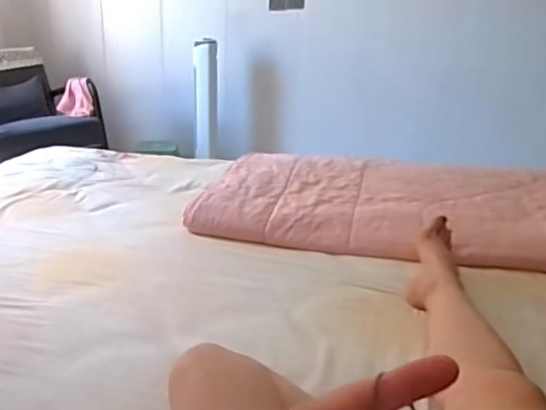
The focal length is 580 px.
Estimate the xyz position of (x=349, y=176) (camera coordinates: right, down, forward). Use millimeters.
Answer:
(171, -68, 1510)

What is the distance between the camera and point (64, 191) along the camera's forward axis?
1.506 m

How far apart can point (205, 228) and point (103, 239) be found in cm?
23.0

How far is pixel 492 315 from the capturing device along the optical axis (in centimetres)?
104.6

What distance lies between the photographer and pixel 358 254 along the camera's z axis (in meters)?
1.240

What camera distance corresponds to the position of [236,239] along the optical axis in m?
1.283

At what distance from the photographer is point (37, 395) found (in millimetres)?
774

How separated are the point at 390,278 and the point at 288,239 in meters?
0.217

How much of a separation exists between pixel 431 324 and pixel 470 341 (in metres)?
0.158

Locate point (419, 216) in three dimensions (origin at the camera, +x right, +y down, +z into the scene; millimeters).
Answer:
(284, 26, 1292)

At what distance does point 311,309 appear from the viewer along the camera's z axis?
1.048 meters

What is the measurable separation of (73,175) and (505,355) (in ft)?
4.093

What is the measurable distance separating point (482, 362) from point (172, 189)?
96.9 cm

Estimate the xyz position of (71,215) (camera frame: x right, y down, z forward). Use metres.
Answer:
(-0.504, 0.027, 1.382)

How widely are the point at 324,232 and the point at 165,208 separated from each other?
16.20 inches

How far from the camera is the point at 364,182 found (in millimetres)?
1467

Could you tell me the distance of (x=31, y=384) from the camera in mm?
797

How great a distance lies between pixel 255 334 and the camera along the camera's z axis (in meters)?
0.969
